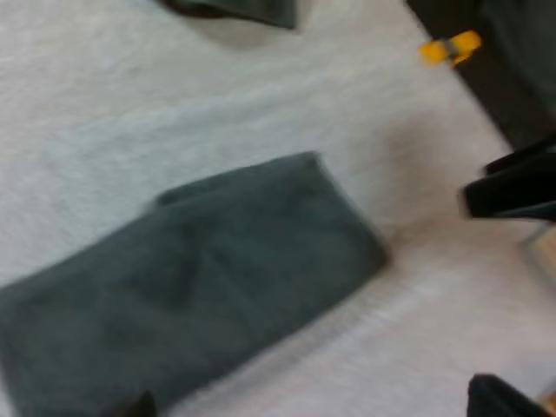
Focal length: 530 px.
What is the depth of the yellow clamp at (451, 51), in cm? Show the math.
Real span: about 3.4 cm
Endpoints: (448, 39), (456, 65)
Span in pixels = sqrt((456 - 448)^2 + (65 - 39)^2) = 27 px
Distance = focal length * real span / span in pixels = 530 * 3.4 / 27 = 66.7 cm
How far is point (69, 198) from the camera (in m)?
0.36
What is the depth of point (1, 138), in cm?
35.9
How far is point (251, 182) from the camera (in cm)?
43.2
